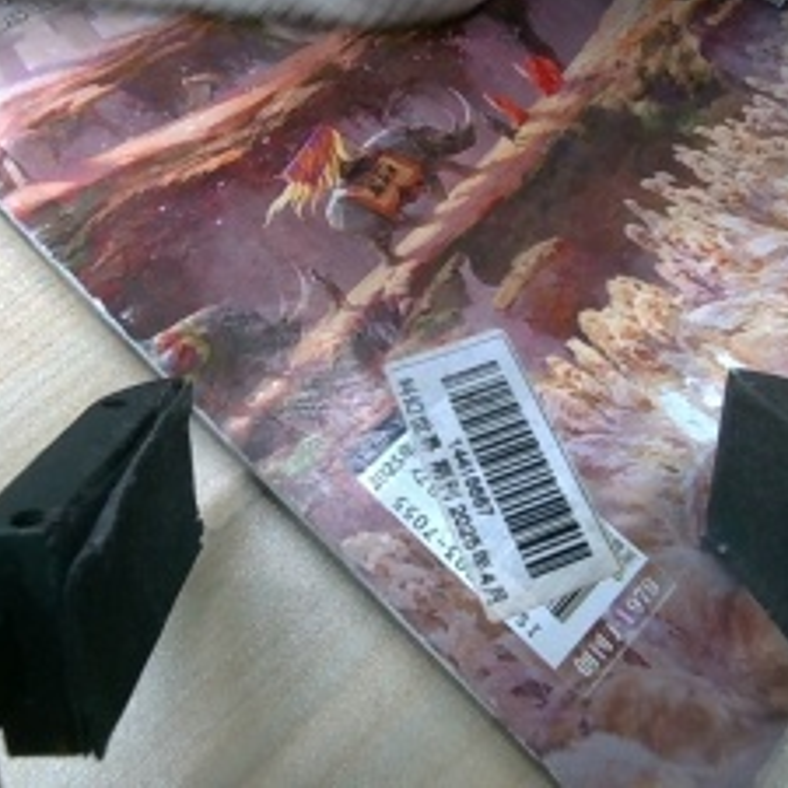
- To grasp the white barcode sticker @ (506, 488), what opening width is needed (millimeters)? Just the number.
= 19
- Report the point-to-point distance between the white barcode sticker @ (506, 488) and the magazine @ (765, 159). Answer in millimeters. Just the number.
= 80
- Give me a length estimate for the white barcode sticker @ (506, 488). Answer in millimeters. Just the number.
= 40
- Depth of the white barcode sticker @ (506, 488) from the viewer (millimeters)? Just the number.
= 108
